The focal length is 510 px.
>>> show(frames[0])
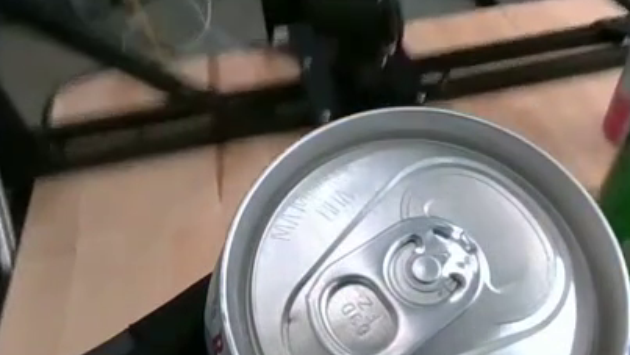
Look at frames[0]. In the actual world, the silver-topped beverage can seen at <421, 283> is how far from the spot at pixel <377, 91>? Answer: About 19.4 in.
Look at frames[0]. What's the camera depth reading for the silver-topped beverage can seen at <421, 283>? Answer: Roughly 2.6 in.
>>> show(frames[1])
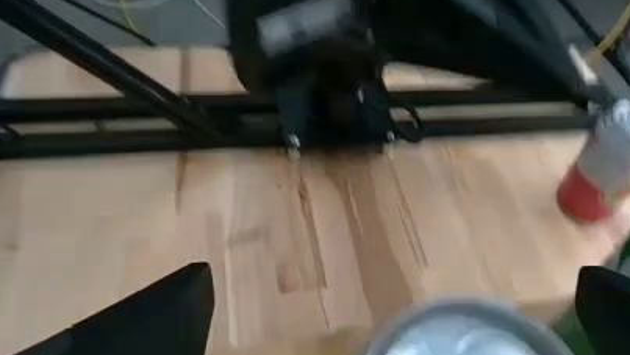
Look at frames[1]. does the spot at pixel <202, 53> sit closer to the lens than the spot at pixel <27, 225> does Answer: no
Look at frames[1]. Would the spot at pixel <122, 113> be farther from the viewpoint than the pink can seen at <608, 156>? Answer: yes
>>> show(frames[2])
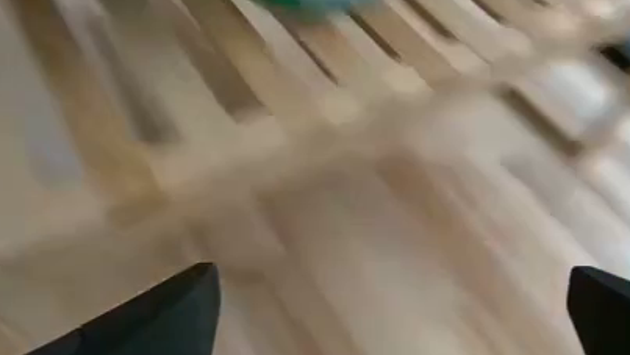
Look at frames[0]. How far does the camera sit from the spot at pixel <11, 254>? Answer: About 19.0 in.
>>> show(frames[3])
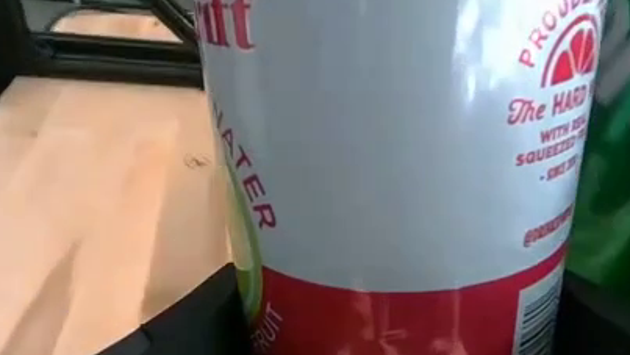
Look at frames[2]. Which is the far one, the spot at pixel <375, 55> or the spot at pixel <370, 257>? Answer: The spot at pixel <370, 257>, it's more distant.
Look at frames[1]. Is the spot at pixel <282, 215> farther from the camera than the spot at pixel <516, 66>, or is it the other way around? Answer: Farther: the spot at pixel <282, 215>
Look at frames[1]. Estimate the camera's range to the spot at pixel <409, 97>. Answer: The camera is 24.9 in from the spot at pixel <409, 97>.
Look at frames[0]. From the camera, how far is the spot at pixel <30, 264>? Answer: 18.7 in, roughly.
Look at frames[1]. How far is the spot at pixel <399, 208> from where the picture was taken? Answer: I'd say 20.6 in.
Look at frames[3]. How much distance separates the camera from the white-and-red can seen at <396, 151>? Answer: Approximately 2.4 in.
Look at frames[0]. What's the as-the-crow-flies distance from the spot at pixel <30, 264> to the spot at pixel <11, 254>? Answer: Best guess: 0.9 in.
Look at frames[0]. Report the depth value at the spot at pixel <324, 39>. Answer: Estimated at 21.1 in.
